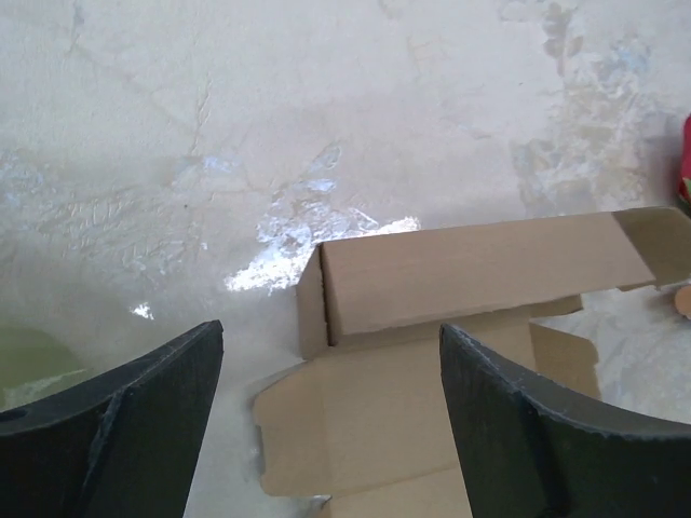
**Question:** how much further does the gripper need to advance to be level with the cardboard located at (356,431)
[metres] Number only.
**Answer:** 0.023

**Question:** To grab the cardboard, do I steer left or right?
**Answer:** right

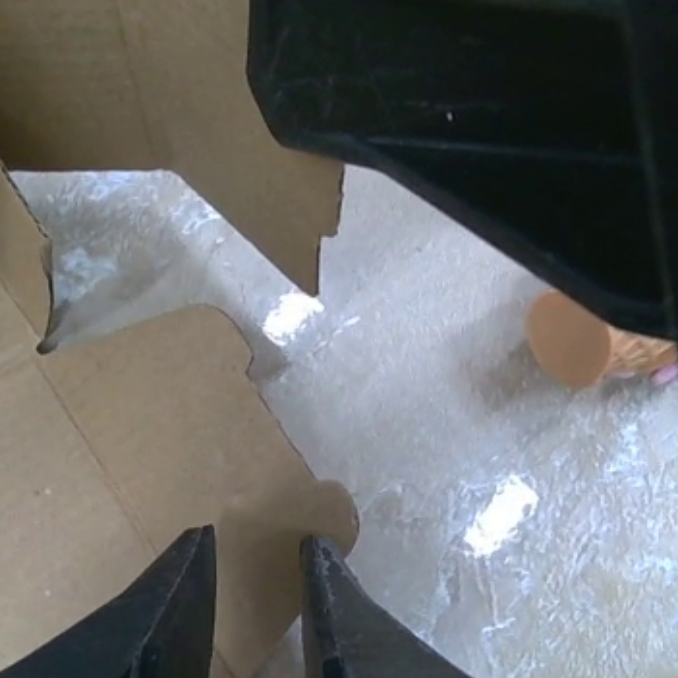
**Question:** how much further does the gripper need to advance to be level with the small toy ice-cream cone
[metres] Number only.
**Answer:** 0.039

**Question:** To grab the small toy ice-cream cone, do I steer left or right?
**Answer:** right

